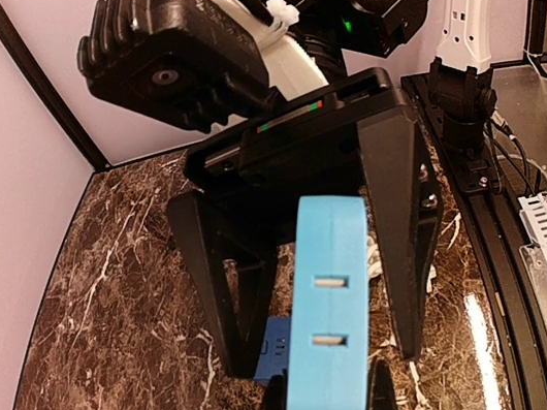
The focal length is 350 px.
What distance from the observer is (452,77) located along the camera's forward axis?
379 millimetres

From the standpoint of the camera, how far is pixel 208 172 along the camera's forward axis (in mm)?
162

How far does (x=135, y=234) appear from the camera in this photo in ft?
1.90

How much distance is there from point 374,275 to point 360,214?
331mm

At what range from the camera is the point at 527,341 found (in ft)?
0.95

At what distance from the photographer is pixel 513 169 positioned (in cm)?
42.8

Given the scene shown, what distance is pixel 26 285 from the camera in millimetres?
548

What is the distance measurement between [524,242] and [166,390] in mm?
481

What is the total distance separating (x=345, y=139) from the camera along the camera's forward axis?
0.13 m

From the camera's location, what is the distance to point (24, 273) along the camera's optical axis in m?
0.55

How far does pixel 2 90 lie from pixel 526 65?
1.06 m

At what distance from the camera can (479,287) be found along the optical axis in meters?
0.35

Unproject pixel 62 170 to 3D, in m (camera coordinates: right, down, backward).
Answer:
(-0.477, -0.075, -0.702)

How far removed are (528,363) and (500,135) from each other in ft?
1.12

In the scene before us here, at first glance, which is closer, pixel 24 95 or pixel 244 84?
pixel 244 84

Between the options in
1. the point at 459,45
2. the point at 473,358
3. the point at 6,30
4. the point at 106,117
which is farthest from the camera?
the point at 106,117

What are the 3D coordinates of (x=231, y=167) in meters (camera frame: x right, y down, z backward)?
(-0.019, -0.016, -0.156)

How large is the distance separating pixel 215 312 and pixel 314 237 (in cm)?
6.8

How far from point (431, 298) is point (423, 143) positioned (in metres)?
0.30

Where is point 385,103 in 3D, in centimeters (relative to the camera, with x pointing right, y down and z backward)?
(3.8, -3.5, -11.4)

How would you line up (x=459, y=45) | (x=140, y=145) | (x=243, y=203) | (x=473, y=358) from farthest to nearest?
1. (x=140, y=145)
2. (x=459, y=45)
3. (x=473, y=358)
4. (x=243, y=203)

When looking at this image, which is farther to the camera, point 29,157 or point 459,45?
point 29,157
